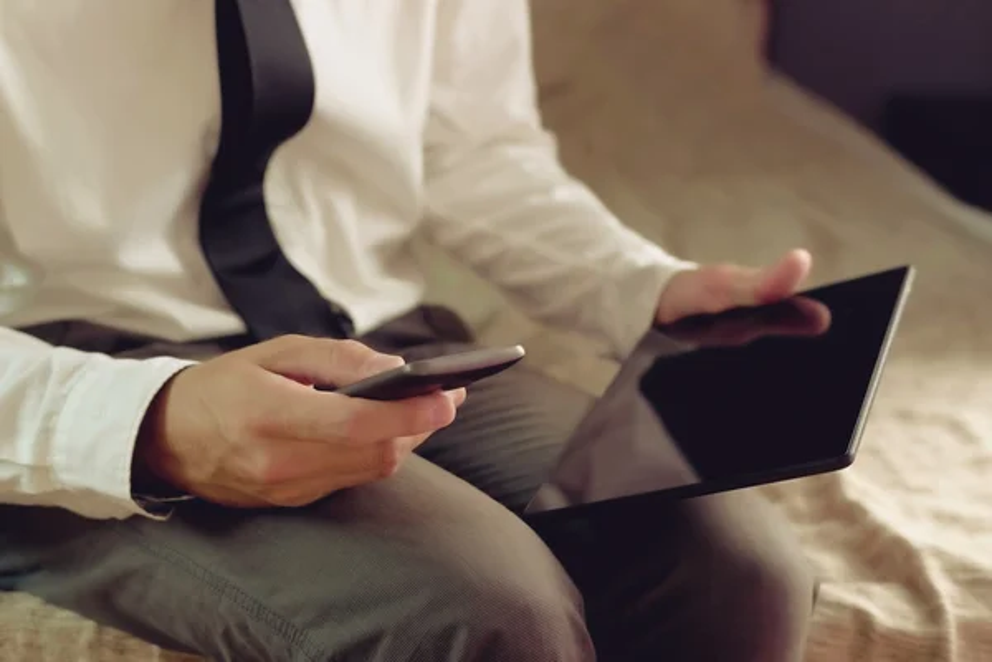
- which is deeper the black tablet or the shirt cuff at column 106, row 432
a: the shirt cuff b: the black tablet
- b
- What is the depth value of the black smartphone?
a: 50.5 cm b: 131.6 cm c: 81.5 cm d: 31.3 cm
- c
